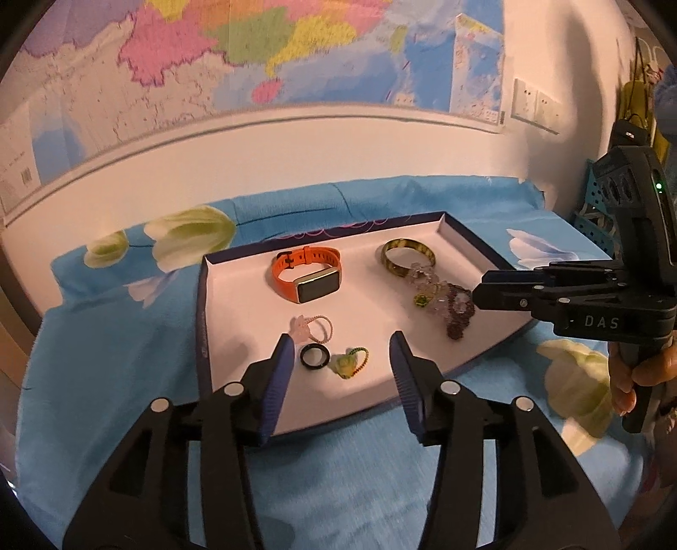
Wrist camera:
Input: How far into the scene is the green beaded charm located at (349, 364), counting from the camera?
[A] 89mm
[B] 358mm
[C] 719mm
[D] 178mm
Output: D
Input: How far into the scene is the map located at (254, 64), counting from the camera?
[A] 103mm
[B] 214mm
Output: B
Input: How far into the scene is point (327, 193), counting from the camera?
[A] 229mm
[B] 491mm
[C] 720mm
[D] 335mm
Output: D
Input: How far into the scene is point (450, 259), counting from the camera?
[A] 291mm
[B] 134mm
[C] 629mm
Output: A
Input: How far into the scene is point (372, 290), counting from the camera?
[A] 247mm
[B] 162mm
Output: A
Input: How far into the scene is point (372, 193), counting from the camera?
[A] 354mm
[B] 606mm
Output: A
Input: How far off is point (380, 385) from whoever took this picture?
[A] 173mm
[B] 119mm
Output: A
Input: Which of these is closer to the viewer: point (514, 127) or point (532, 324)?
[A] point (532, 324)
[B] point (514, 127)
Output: A
